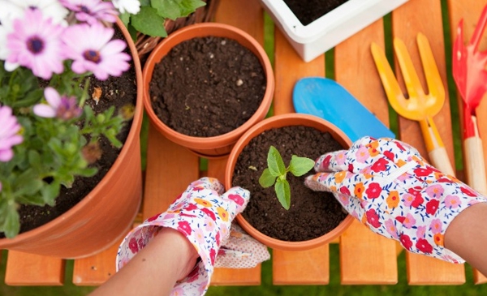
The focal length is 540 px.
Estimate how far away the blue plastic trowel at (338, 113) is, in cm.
92.4
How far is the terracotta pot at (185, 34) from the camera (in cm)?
88.5
